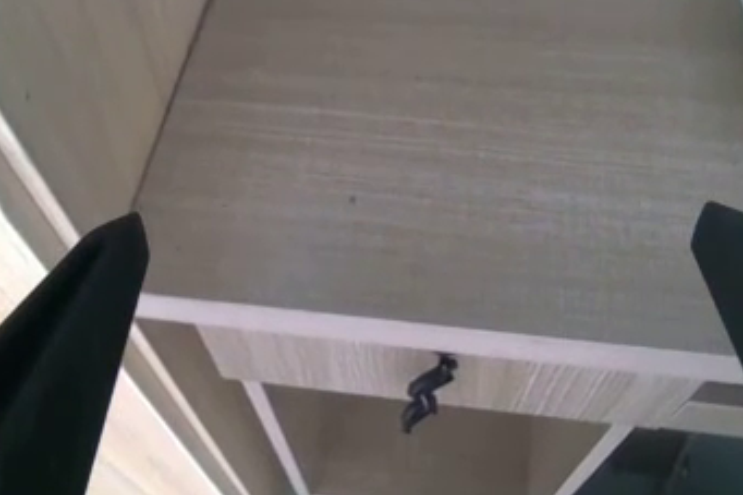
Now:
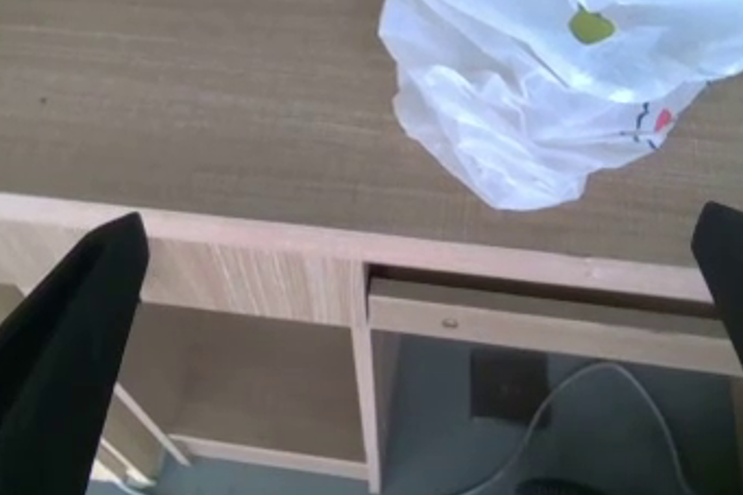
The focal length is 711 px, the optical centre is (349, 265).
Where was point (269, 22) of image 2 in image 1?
[580, 104]
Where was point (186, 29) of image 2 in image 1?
[489, 112]
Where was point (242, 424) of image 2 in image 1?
[387, 482]
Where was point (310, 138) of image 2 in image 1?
[676, 247]
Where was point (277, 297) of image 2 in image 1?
[579, 403]
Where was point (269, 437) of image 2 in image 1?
out of view
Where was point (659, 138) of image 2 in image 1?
out of view
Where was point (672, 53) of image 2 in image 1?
out of view
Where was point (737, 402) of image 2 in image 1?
out of view
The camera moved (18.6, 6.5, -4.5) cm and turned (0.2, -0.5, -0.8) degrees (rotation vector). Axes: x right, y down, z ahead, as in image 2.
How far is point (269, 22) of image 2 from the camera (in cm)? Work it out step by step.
In image 1: (580, 104)
Lens distortion: small
Without the rotation = (580, 104) rotated by (-0.2, 0.5, 0.8) degrees = (589, 109)
Parallax in x = 589 - 269 = 320 px
Pixels from centre = 589 - 349 = 240 px
Depth = (focal length * move right - pixels from centre * move ahead) / parallax = (711 * 18.6 - 240 * (-4.5)) / 320 = (13224.6 - (-1080)) / 320 = 14304.6 / 320 = 44.7 cm
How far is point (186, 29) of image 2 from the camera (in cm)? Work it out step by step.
In image 1: (489, 112)
Lens distortion: small
Without the rotation = (489, 112) rotated by (-0.2, 0.5, 0.8) degrees = (497, 116)
Parallax in x = 497 - 186 = 311 px
Pixels from centre = 497 - 349 = 148 px
Depth = (focal length * move right - pixels from centre * move ahead) / parallax = (711 * 18.6 - 148 * (-4.5)) / 311 = (13224.6 - (-666)) / 311 = 13890.6 / 311 = 44.7 cm
